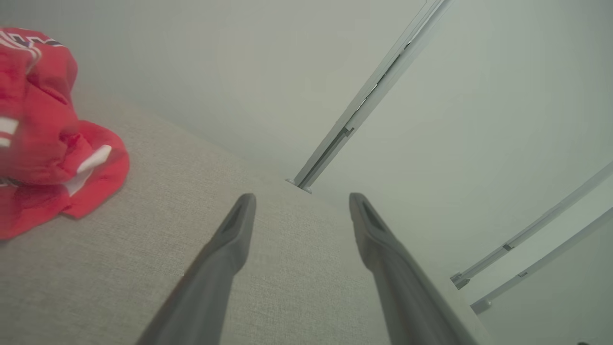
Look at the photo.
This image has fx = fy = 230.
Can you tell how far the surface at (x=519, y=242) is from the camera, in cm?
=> 100.5 cm
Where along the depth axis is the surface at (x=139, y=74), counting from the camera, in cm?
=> 58.6 cm
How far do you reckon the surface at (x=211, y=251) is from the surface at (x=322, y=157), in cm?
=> 71.8 cm
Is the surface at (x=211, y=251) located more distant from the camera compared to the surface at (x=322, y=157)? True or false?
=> false
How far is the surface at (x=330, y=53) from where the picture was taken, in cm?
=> 61.2 cm
